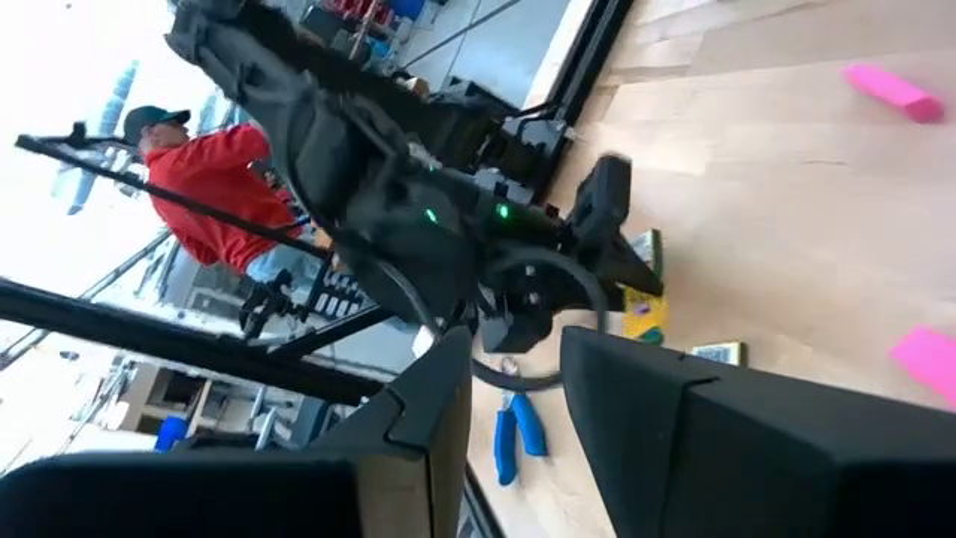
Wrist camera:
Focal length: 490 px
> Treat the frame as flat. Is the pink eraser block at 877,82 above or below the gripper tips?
Above.
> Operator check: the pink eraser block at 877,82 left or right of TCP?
Right.
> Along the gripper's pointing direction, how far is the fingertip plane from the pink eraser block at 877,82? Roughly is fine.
8 in.
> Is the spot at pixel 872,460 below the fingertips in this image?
Yes.
